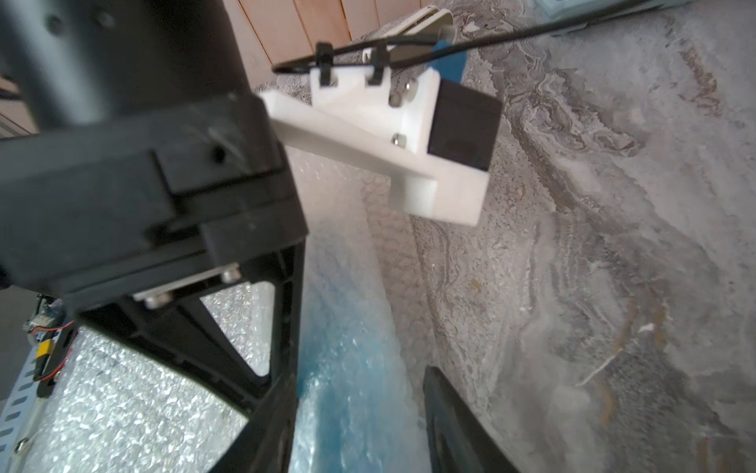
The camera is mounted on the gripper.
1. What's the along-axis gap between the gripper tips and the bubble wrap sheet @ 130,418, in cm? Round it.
5 centimeters
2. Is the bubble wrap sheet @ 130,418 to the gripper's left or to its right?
left
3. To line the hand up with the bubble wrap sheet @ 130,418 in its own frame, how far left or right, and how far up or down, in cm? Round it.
left by 17 centimeters, then down by 11 centimeters
